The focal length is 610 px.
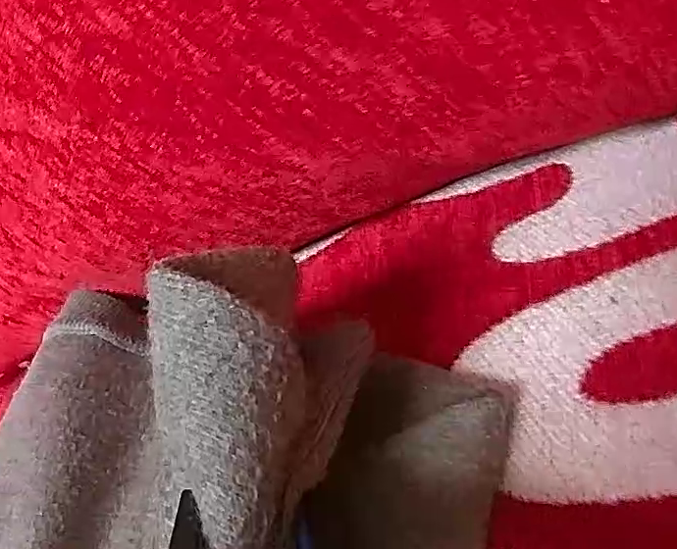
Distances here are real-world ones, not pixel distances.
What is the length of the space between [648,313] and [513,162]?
0.286 feet

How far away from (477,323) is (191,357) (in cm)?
9.1

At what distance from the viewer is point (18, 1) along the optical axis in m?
0.143

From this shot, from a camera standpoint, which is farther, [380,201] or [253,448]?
[380,201]

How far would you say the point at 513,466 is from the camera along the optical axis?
13.4 centimetres

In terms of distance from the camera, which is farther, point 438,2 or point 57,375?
point 57,375

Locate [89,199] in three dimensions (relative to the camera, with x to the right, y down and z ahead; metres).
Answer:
(-0.085, -0.028, 0.195)

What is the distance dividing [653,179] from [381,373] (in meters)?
0.099

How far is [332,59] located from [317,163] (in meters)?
0.037

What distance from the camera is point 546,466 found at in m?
0.128

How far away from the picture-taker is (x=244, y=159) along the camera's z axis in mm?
171

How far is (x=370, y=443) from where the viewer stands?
0.138 metres

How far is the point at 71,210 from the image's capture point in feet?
0.660

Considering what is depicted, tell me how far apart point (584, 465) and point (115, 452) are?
0.145 meters

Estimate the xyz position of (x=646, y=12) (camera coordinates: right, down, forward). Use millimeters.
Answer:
(70, -60, 113)

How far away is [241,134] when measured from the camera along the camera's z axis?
0.164 m

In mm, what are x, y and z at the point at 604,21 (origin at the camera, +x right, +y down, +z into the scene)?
(61, -58, 118)

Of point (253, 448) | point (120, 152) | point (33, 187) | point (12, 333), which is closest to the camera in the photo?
point (253, 448)

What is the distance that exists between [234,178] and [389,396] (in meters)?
0.079

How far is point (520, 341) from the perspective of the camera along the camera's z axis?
15.6cm

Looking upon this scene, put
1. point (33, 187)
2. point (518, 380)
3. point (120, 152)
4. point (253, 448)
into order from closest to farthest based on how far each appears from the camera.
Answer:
point (253, 448) → point (518, 380) → point (120, 152) → point (33, 187)

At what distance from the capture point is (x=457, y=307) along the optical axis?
17.9 cm

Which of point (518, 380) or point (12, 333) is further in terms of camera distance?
point (12, 333)
